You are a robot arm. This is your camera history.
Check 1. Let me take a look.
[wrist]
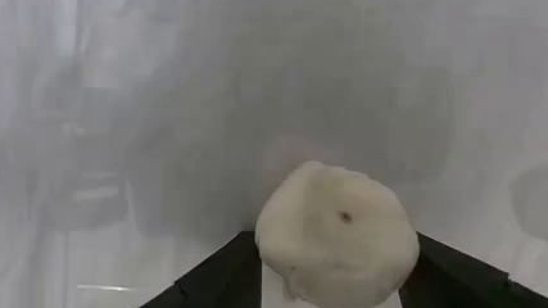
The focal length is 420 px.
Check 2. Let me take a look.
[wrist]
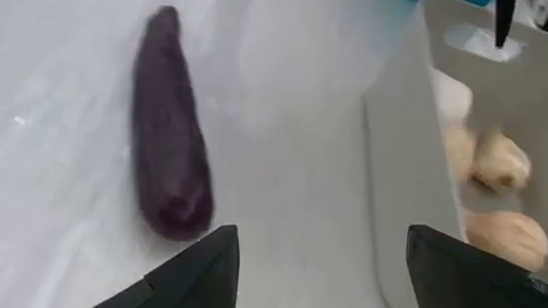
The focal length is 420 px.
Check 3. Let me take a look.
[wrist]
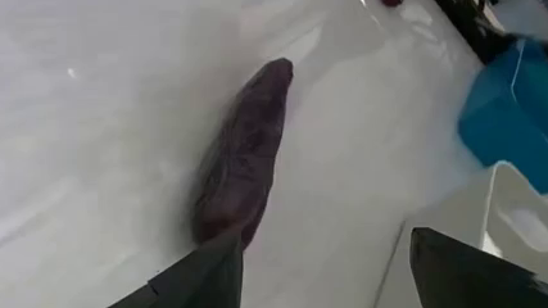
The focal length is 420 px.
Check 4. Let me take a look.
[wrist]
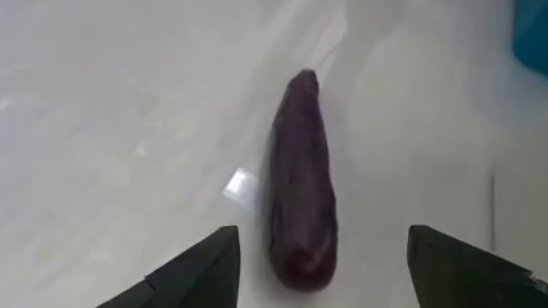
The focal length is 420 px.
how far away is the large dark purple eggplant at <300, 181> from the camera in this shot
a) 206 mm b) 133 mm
a
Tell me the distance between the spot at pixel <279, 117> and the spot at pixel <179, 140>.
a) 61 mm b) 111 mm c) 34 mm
a
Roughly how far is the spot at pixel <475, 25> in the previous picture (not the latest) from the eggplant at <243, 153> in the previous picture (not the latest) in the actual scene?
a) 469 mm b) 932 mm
a
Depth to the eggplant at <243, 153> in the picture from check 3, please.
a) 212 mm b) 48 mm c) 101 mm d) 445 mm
a
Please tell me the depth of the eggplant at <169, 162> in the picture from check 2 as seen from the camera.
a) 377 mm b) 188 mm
b
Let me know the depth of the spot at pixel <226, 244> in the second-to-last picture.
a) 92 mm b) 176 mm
a
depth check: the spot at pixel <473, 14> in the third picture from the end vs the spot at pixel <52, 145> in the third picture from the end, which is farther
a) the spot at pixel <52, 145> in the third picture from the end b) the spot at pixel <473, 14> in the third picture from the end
b
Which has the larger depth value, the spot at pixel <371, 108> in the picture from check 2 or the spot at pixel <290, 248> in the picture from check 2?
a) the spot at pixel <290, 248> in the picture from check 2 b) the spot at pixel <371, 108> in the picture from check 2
b
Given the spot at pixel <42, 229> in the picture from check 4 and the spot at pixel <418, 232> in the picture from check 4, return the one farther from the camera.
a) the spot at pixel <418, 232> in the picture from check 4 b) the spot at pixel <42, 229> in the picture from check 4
b
